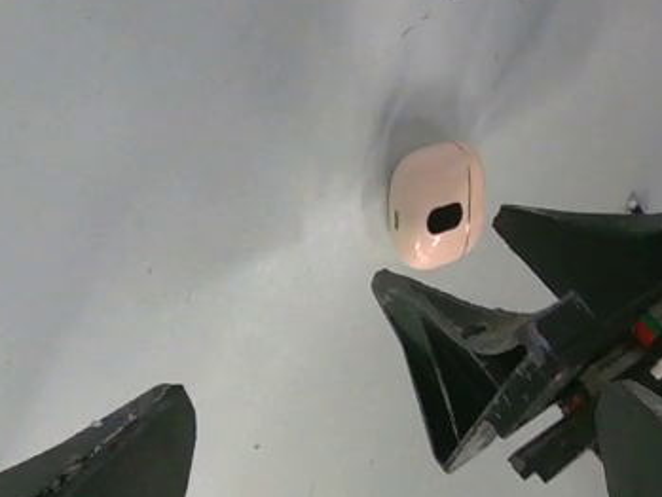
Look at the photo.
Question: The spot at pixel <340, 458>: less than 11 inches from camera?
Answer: Nope.

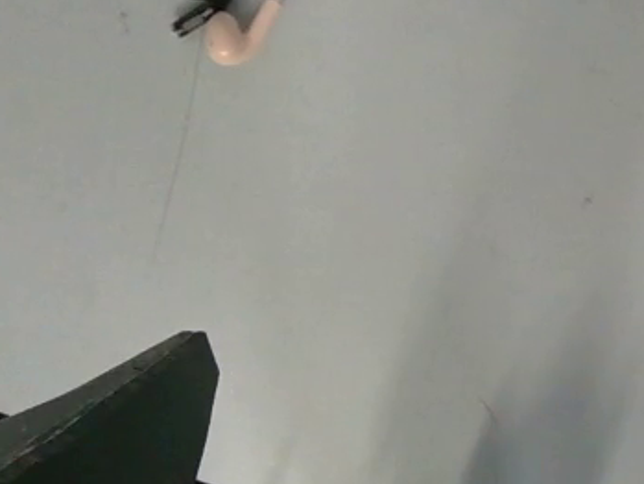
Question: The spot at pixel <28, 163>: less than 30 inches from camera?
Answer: Yep.

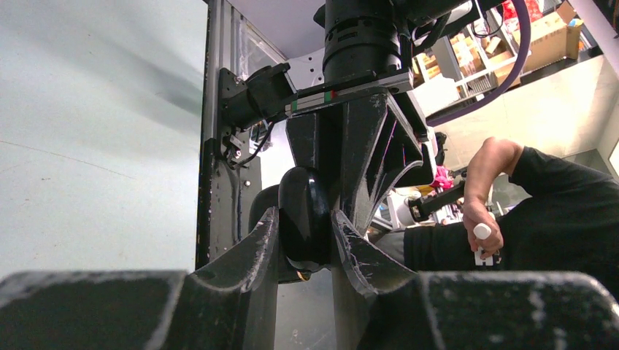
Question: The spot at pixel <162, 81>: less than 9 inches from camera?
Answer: Nope.

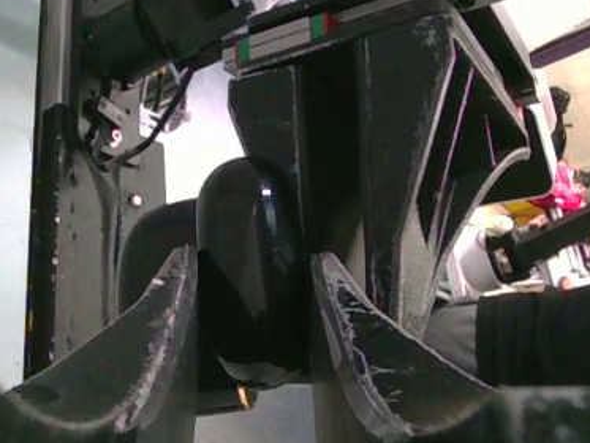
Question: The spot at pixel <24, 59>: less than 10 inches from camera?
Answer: Nope.

